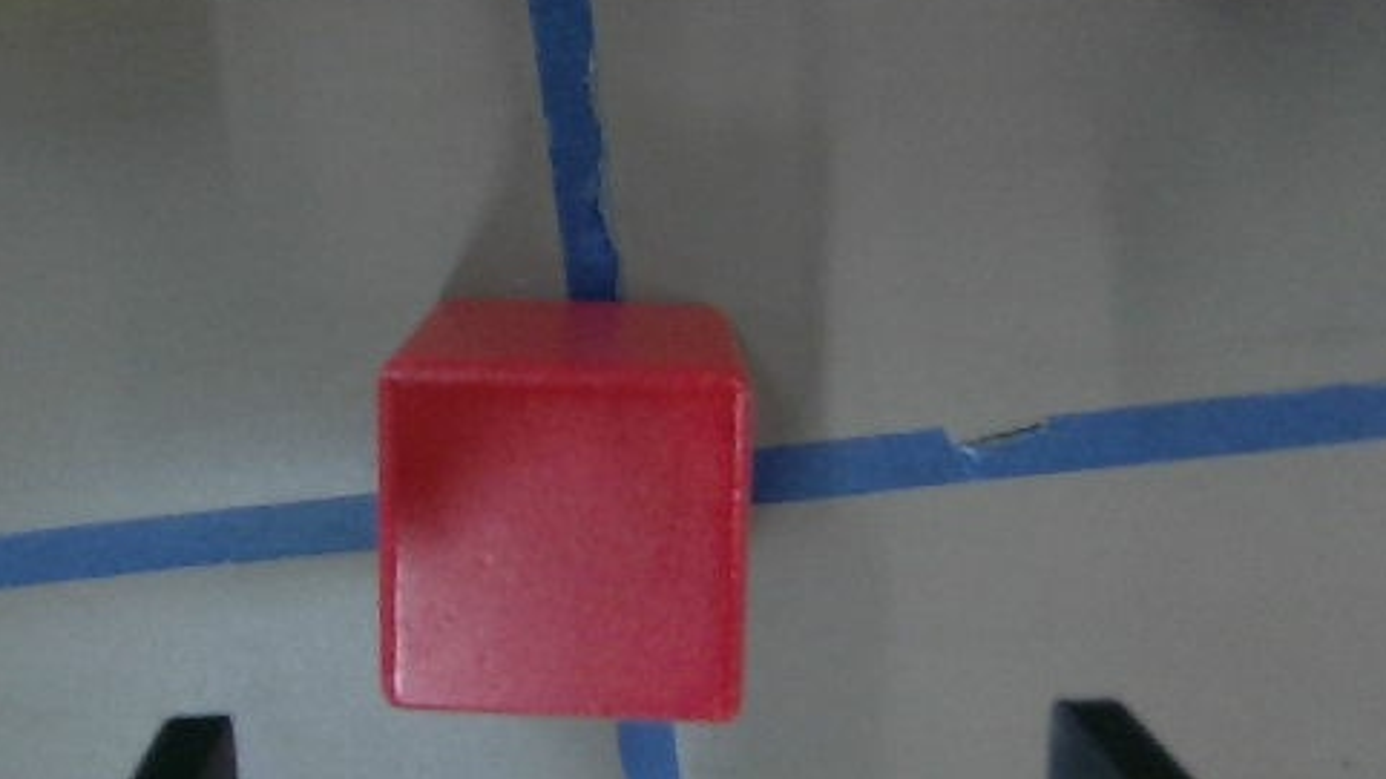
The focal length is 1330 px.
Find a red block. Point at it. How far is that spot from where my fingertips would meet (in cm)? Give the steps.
Where the fingertips would meet: pixel (636, 746), depth ≈ 16.0 cm
Red block: pixel (565, 441), depth ≈ 16.7 cm
Ahead = object depth - fingertip depth = 16.7 - 16.0 = 0.7 cm
Right of the fingertips ≈ -0.8 cm
Down from the fingertips ≈ -3.6 cm
Straight-line distance = sqrt(ahead^2 + right^2 + down^2) = sqrt(0.7^2 + (-0.8)^2 + (-3.6)^2) = 3.8 cm
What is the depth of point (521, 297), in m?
0.214
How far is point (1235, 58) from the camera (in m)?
0.200
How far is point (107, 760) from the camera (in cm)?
23.1
